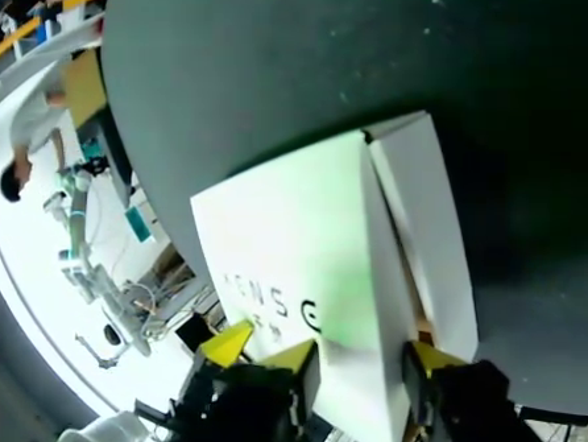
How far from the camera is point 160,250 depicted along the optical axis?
2990mm

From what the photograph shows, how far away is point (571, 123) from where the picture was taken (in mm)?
50

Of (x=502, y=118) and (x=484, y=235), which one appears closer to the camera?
(x=502, y=118)

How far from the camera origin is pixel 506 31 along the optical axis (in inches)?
2.06

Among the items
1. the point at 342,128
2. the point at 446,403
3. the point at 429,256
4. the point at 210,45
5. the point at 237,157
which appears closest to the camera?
the point at 446,403

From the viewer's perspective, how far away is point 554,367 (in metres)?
0.090

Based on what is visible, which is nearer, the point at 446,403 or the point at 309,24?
the point at 446,403

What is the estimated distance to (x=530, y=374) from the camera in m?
0.107

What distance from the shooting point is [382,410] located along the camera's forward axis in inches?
3.34

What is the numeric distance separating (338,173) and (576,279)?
11.1 centimetres

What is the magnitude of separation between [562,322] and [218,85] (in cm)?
26.0

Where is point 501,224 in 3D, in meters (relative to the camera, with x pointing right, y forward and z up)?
(0.083, 0.088, -0.001)

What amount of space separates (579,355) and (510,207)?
106 mm

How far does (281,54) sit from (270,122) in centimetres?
4.4

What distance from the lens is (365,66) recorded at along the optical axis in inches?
3.89

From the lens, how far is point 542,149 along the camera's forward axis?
6.3cm

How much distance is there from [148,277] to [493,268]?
254.5cm

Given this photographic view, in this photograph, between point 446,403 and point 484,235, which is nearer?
point 446,403

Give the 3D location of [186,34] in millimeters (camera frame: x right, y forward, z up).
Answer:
(-99, 180, 152)

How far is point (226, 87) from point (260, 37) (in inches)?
2.12

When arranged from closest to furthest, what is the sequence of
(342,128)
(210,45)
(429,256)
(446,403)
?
(446,403) → (429,256) → (342,128) → (210,45)

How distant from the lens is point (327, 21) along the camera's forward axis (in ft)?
0.323

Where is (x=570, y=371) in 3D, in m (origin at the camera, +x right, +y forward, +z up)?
(0.157, 0.081, -0.090)
